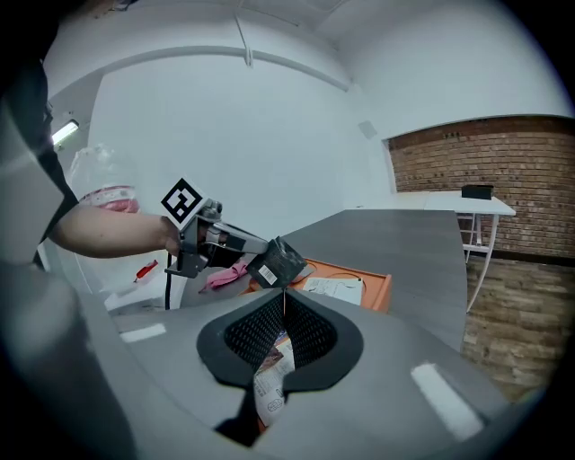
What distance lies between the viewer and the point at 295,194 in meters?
0.832

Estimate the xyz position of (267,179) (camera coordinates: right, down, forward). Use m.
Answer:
(-0.110, -0.256, 0.732)

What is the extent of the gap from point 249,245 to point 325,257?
0.321 metres

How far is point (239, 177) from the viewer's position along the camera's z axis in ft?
2.151

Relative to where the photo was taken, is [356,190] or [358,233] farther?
[356,190]

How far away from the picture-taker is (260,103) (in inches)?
26.36

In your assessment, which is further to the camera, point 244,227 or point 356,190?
point 356,190

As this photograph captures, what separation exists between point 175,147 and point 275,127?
57.3 centimetres

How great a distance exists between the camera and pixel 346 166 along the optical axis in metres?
1.084

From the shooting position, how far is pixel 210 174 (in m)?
0.584

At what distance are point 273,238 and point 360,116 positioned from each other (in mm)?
1690

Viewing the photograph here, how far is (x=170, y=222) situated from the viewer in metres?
0.184

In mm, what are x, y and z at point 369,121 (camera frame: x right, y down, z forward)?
(889, -1109, 1110)

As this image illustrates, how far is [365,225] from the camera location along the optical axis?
24.92 inches

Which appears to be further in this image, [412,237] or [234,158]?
[234,158]

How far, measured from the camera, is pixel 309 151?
2.861 ft

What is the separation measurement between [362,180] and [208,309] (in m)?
1.495
